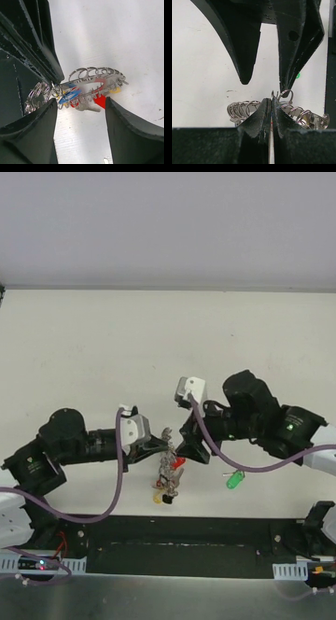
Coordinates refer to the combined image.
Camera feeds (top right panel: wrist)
Not the pixel distance, the real one: how far is pixel 183,108 from pixel 177,49, in cm?

The distance of pixel 183,108 from pixel 177,49 is about 21.2 centimeters.

Not the pixel distance, the real one: how far is pixel 314,26 from pixel 172,88, in cm?

The distance of pixel 314,26 from pixel 172,88 is about 41.0 centimeters.

Not the pixel distance, the real one: how far is pixel 332,38 from pixel 214,76, in cm?

The distance of pixel 332,38 from pixel 214,76 is about 35.2 centimeters.

Which sits further from the lens, pixel 295,93 or pixel 172,88?

Seen from the camera, of pixel 172,88 and pixel 295,93 the further one is pixel 172,88.

What's nearer the camera in this picture, pixel 177,49 or pixel 314,26?

Of pixel 177,49 and pixel 314,26, the lower depth value goes to pixel 314,26.

